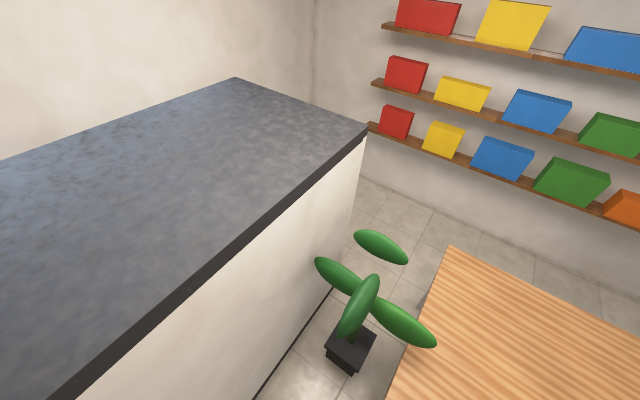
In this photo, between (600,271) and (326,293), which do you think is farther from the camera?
(600,271)

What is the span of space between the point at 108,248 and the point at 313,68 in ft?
10.588

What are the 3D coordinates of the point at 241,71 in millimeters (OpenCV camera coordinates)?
(-754, -1234, 2505)

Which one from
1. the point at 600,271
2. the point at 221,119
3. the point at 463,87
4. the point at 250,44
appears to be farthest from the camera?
the point at 600,271

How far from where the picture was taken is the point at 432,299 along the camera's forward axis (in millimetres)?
1691

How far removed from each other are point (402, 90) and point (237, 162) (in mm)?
2039

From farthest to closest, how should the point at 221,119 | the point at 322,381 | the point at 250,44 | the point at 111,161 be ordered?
the point at 250,44, the point at 322,381, the point at 221,119, the point at 111,161

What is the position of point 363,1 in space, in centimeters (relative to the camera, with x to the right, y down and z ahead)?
(43.7, -199.4, 262.0)

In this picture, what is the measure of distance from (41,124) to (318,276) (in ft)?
6.387

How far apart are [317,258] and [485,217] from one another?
2.586 m

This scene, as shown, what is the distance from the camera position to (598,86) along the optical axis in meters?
2.024

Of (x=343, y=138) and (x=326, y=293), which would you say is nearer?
(x=343, y=138)

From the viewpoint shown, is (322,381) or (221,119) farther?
(322,381)

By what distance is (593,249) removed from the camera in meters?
2.691

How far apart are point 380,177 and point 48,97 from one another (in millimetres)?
3330

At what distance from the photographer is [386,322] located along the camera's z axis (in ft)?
4.355

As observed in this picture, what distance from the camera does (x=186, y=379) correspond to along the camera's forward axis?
0.986 meters

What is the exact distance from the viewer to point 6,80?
52.81 inches

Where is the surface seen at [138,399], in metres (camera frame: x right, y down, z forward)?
(-0.555, 0.610, 0.797)

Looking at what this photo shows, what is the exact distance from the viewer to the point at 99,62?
5.293 ft

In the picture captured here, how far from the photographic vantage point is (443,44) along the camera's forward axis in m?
2.440

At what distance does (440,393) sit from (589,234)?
2.556 meters

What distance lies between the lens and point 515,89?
2.323 m
